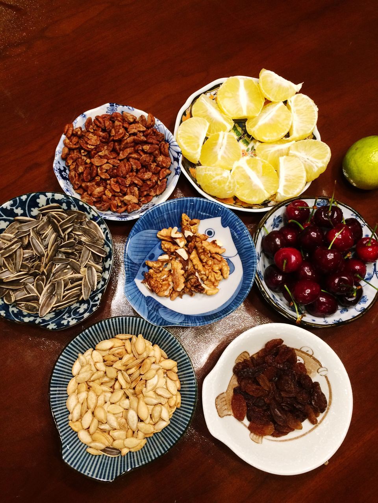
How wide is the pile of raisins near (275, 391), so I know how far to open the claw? Approx. 76 mm.
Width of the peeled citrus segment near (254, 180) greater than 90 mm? Nope.
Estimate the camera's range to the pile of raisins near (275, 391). Approx. 426 mm.
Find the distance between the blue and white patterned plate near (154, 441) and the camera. Approx. 410 mm.
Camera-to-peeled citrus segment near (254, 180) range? Approx. 445 mm.
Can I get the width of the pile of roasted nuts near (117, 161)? Approx. 100 mm.
